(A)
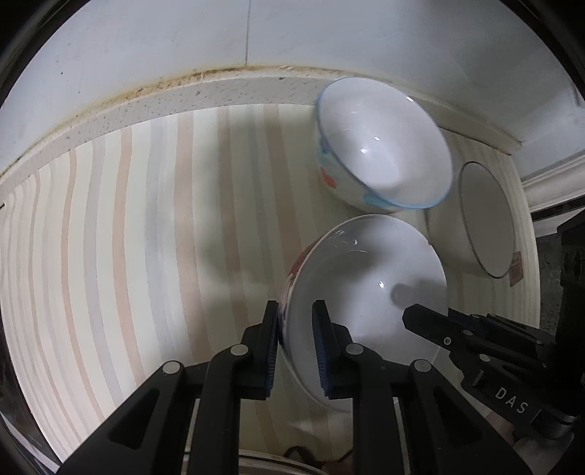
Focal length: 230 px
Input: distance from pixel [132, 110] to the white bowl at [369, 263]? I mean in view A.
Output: roughly 28.0 cm
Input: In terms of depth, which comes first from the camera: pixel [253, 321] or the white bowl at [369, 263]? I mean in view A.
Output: the white bowl at [369, 263]
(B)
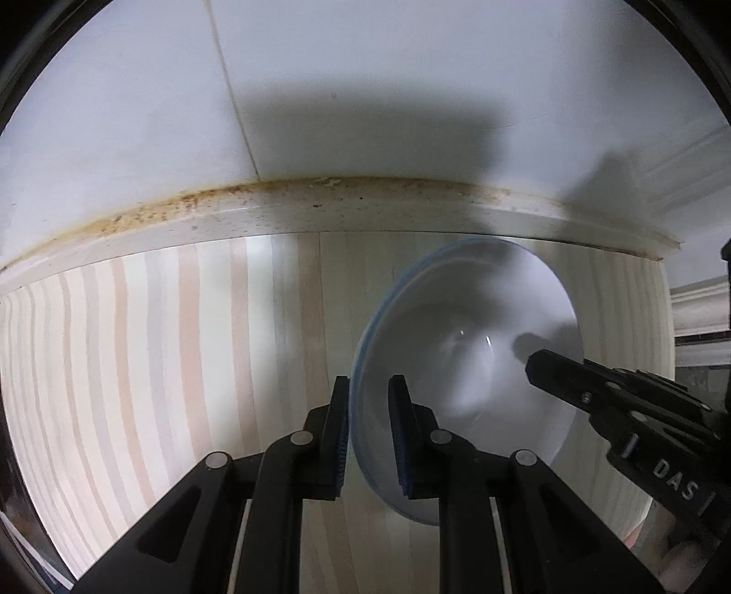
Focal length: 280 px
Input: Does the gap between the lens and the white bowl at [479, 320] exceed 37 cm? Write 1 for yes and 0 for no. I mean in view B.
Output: 0
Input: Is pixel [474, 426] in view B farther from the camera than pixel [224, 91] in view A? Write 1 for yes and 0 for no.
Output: 0
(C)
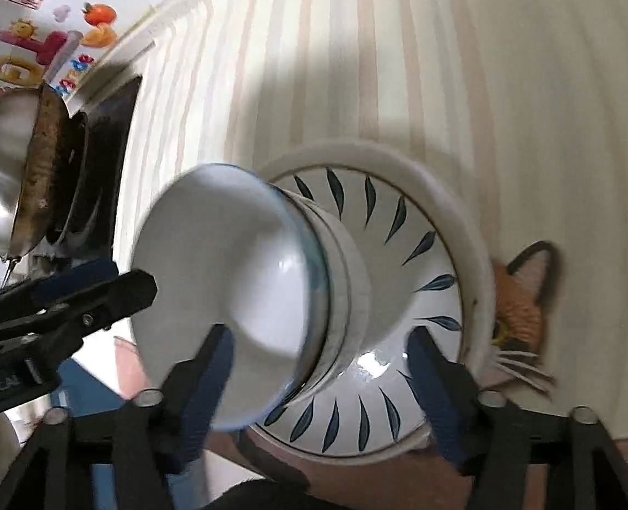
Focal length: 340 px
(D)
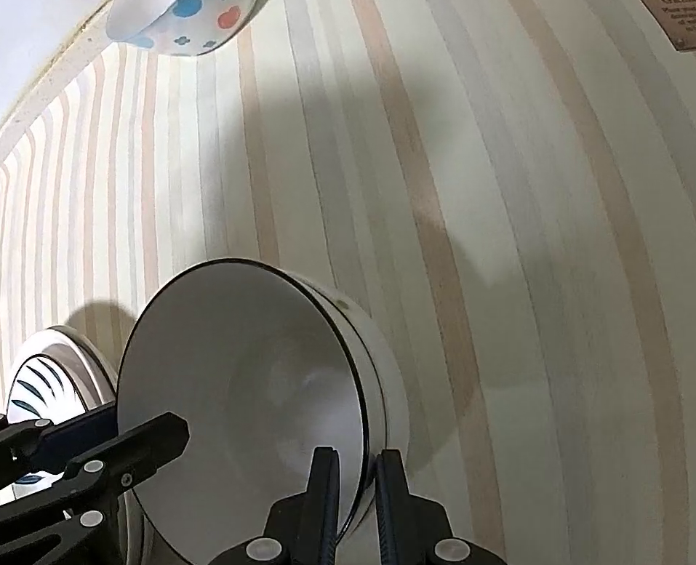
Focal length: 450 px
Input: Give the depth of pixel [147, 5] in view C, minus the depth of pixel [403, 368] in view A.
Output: 29.3 cm
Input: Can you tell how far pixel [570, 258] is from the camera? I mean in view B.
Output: roughly 20.9 cm
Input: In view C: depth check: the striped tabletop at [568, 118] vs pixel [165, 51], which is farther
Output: pixel [165, 51]
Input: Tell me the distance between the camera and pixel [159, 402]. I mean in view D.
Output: roughly 15.4 cm
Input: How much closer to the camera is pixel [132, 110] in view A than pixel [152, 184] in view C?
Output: 21.0 cm
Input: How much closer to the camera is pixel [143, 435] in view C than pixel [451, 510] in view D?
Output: 10.9 cm
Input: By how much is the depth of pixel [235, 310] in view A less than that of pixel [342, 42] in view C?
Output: 7.6 cm
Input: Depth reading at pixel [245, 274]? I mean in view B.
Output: roughly 16.2 cm
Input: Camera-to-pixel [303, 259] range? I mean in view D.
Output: roughly 22.2 cm
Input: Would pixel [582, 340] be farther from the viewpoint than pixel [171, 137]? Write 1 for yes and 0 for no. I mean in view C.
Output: 0
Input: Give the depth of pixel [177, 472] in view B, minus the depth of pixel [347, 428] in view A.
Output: -2.8 cm
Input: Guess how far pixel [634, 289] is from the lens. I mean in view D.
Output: roughly 15.3 cm
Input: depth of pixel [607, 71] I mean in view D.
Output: roughly 16.7 cm
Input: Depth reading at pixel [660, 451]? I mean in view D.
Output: roughly 13.7 cm
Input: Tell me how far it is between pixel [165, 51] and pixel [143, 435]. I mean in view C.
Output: roughly 51.6 cm
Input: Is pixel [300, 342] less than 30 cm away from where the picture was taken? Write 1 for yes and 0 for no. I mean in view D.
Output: 1
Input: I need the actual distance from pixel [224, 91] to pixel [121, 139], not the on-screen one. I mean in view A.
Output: roughly 12.0 cm
